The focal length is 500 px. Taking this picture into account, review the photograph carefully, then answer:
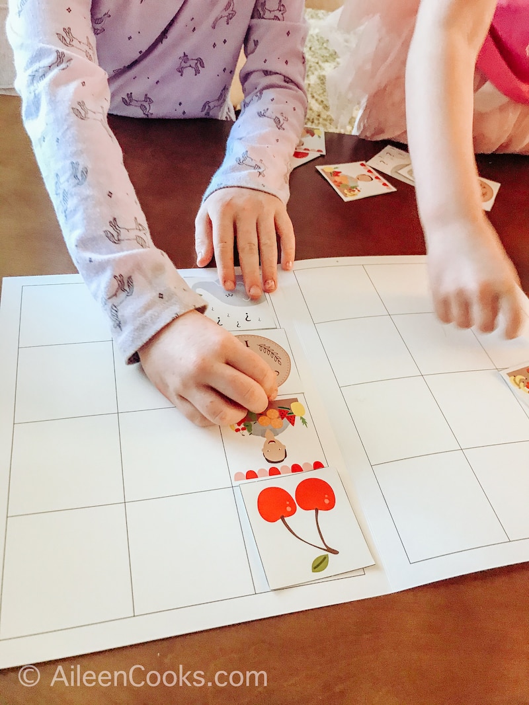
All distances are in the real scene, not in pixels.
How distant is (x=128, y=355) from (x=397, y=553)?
0.85 ft

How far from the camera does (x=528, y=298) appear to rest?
57cm

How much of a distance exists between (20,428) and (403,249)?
0.46 meters

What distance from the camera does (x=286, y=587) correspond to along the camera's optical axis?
0.32m

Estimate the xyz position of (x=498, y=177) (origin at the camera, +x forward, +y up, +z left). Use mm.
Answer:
(746, 263, -351)

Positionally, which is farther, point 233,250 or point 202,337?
point 233,250

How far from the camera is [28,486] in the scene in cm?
34

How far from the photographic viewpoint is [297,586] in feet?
1.07

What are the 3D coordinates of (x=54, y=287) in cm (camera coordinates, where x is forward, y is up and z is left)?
(49, 6, 21)

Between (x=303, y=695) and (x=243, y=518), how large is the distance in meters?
0.11

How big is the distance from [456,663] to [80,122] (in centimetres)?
54

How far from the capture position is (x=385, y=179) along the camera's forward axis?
0.70 meters

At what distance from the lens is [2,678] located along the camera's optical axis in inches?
10.7

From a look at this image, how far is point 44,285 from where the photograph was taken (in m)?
0.49

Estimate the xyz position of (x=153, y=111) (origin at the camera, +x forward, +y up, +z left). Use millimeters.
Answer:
(744, 361, 166)

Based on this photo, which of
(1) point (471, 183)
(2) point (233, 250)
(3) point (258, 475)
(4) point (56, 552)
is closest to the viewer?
(4) point (56, 552)

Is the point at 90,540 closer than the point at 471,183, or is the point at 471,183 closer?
the point at 90,540

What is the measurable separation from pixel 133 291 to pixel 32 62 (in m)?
0.27

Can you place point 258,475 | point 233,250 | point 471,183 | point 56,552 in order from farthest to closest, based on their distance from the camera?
point 233,250 → point 471,183 → point 258,475 → point 56,552

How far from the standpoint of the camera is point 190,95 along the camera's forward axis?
0.77 metres

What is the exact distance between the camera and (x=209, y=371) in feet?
1.32

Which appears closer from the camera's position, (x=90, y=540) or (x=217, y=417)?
(x=90, y=540)

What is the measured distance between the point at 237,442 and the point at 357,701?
7.3 inches
